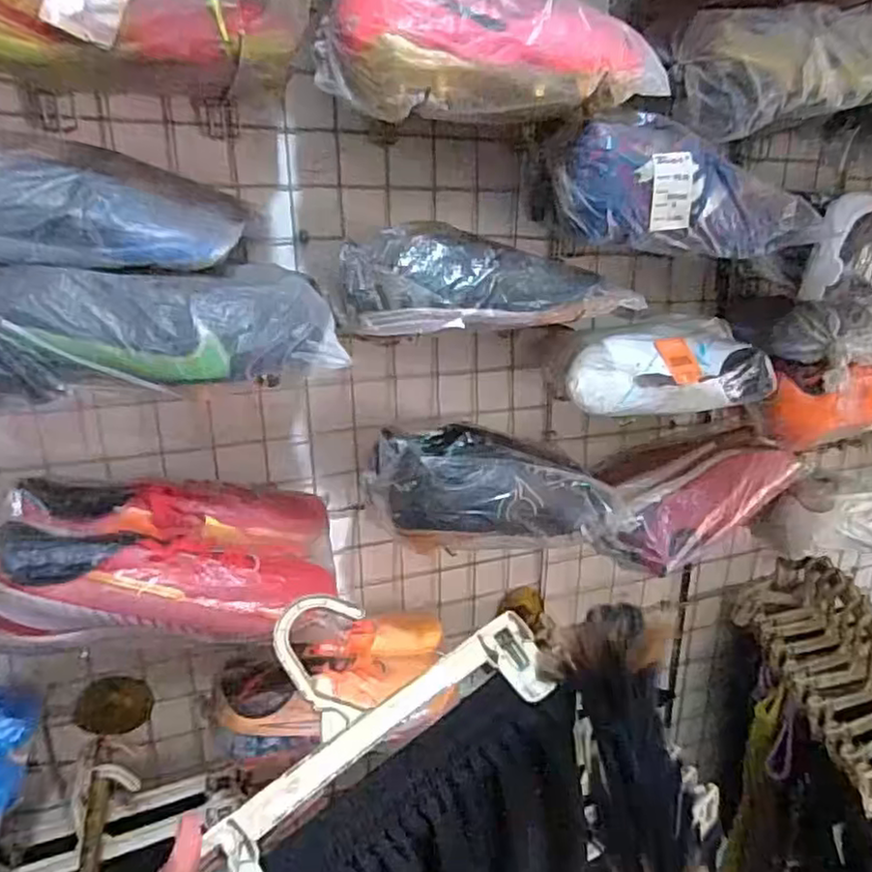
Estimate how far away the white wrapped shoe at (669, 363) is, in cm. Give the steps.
Opposite edges: (564, 376), (775, 371)
Physical size across the view ≈ 22.7 cm
Size in the image = √((775 - 564)² + (376 - 371)²) = 211 px
Focal length ≈ 660 px
Distance from the camera = focal length × physical size / size in the image = 660 × 22.7 / 211 = 71.0 cm
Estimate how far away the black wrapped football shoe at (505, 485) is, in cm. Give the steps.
Opposite edges: (365, 492), (610, 487)
Physical size across the view ≈ 25.7 cm
Size in the image = √((610 - 365)² + (492 - 487)²) = 245 px
Distance from the camera = focal length × physical size / size in the image = 660 × 25.7 / 245 = 69.2 cm
